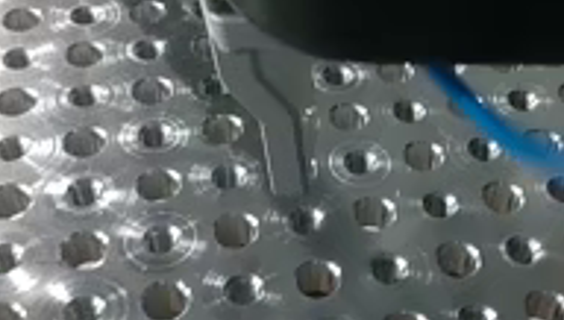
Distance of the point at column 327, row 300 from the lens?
Roughly 6.7 inches.
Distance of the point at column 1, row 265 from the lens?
Roughly 7.0 inches.
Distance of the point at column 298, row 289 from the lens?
Roughly 6.8 inches.
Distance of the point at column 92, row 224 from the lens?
Roughly 7.2 inches.
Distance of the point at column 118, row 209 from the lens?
Roughly 7.3 inches.
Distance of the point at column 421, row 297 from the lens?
Roughly 6.7 inches.
